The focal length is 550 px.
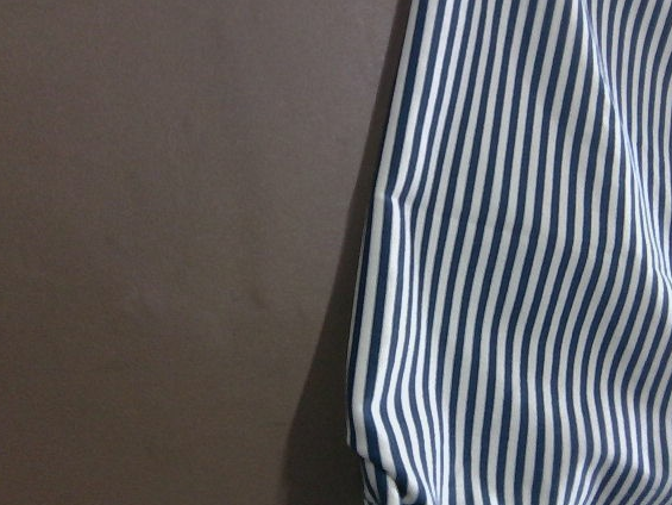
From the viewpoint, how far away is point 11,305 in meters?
0.146

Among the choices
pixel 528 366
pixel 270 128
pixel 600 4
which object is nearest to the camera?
pixel 270 128

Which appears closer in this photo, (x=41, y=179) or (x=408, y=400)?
(x=41, y=179)

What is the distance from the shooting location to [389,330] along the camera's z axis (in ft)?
0.565

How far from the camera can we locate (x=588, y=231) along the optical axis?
0.197m

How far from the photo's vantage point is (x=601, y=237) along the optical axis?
198 mm

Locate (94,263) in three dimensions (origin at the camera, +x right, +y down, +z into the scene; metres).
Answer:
(-0.066, 0.003, 0.152)

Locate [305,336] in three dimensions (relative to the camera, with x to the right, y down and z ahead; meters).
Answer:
(-0.009, 0.026, 0.170)

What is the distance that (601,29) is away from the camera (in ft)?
0.702

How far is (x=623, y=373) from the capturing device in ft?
0.670

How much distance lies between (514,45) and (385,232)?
8.6cm

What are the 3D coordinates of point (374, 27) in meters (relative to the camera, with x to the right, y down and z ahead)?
(0.013, -0.074, 0.181)

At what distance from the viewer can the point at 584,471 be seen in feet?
0.619

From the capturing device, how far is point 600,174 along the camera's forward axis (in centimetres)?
20.1

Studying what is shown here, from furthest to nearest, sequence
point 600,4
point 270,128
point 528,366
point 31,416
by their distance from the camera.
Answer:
point 600,4 > point 528,366 > point 270,128 > point 31,416

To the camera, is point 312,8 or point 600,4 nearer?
point 312,8

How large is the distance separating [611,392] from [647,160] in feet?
0.302

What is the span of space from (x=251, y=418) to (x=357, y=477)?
39mm

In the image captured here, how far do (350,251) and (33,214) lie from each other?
0.292ft

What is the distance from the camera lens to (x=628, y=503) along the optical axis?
0.654ft

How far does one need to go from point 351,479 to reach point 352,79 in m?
0.126

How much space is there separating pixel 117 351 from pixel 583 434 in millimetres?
156
